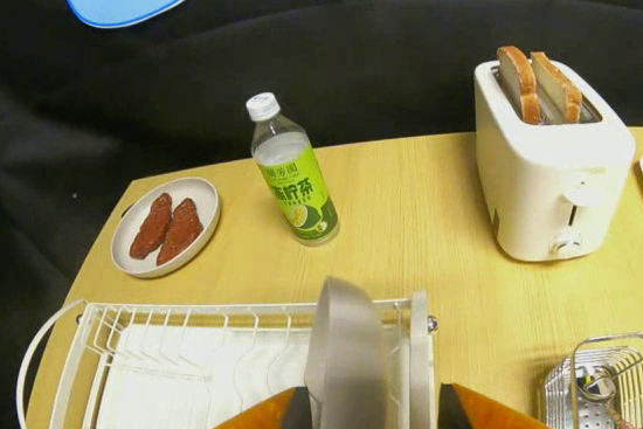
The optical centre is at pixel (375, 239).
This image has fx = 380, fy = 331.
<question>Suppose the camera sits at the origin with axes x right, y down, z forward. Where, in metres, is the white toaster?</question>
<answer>(0.144, -0.070, 0.281)</answer>
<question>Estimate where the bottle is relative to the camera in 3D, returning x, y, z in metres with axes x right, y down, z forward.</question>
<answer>(-0.094, -0.110, 0.351)</answer>
